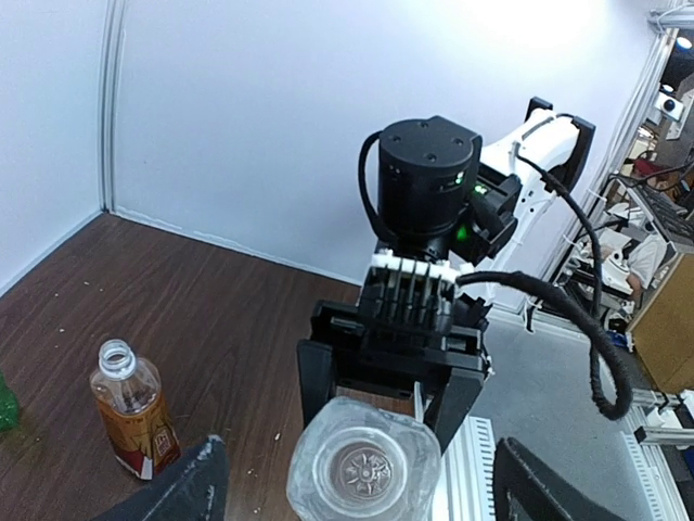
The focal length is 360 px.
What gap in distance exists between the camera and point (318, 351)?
0.632 feet

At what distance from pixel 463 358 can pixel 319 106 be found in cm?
55.4

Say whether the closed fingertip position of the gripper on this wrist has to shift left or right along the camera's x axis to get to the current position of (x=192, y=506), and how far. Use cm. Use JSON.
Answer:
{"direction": "left", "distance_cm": 4.1}

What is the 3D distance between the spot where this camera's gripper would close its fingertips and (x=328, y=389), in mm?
96

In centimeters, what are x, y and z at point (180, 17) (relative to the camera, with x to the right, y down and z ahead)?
(-33.5, -48.0, 52.2)

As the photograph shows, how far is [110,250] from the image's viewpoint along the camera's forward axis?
0.590 meters

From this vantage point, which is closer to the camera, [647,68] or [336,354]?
[336,354]

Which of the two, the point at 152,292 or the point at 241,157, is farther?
the point at 241,157

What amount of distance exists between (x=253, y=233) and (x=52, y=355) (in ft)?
1.536

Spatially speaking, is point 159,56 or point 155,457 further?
point 159,56

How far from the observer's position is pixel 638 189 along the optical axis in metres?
0.541

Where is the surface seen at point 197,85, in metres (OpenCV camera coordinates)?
(-0.306, -0.357, 0.594)

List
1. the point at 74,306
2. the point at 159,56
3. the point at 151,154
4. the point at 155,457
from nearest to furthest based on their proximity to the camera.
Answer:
1. the point at 155,457
2. the point at 74,306
3. the point at 159,56
4. the point at 151,154

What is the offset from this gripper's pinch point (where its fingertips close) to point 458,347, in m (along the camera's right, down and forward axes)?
(0.057, -0.009, 0.109)

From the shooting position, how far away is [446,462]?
442 mm

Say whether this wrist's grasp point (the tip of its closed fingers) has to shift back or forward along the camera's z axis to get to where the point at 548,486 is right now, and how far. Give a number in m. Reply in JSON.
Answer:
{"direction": "back", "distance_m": 0.030}

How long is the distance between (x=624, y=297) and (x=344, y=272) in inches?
43.27

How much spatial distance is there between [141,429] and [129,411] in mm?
26

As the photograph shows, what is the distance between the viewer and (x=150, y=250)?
0.627 m

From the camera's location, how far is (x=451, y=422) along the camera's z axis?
0.582ft

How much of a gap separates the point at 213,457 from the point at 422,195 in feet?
0.559

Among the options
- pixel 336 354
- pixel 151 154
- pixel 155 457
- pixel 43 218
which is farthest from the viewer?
pixel 151 154

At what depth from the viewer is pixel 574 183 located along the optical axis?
421 mm

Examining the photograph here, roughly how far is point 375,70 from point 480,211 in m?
0.425

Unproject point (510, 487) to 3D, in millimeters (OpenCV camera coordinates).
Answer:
(40, 56, 78)

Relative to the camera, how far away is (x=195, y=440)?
37.4cm

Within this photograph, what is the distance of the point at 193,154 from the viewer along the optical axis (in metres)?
0.670
